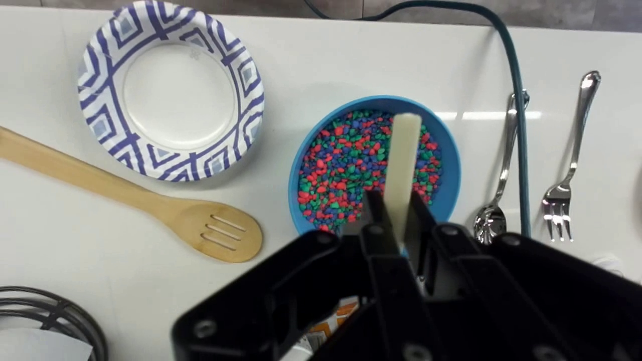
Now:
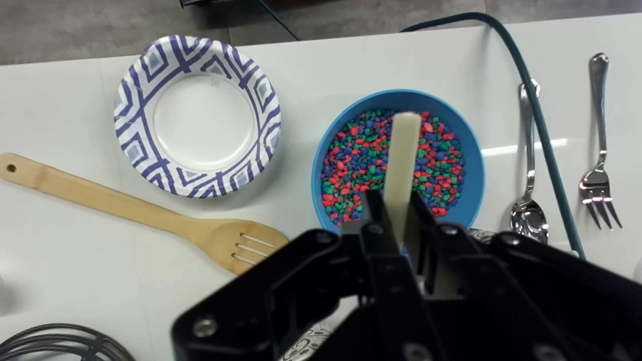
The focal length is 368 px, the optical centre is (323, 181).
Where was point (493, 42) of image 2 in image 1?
[494, 47]
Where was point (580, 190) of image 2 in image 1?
[542, 204]
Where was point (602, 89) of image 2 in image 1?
[587, 107]
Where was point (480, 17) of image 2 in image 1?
[485, 12]
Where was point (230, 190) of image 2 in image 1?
[204, 176]
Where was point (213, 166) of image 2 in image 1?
[187, 145]
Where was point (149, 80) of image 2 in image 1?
[120, 46]
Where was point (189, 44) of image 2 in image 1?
[169, 12]
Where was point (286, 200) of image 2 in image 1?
[260, 186]
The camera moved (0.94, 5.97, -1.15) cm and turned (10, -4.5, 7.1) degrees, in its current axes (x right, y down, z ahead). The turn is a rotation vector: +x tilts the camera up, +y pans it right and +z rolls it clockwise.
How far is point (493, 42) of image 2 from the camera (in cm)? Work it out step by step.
In image 1: (494, 47)
Lens distortion: small
Corrected for the turn = (494, 47) rotated by (-10, 4.5, -7.1) degrees = (506, 91)
Shift in y = 91 - 42 = 49 px
Pixels from centre = 91 - 181 = -90 px
Depth = (focal length * move down - pixels from centre * move ahead) / shift = (368 * 5.97 - (-90) * (-1.15)) / 49 = (2196.96 - 103.5) / 49 = 2093.46 / 49 = 42.7 cm
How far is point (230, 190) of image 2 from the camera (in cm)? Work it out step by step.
In image 1: (204, 176)
Lens distortion: small
Corrected for the turn = (204, 176) rotated by (-10, 4.5, -7.1) degrees = (238, 253)
Shift in y = 253 - 190 = 63 px
Pixels from centre = 253 - 181 = 72 px
Depth = (focal length * move down - pixels from centre * move ahead) / shift = (368 * 5.97 - 72 * (-1.15)) / 63 = (2196.96 - (-82.8)) / 63 = 2279.76 / 63 = 36.2 cm
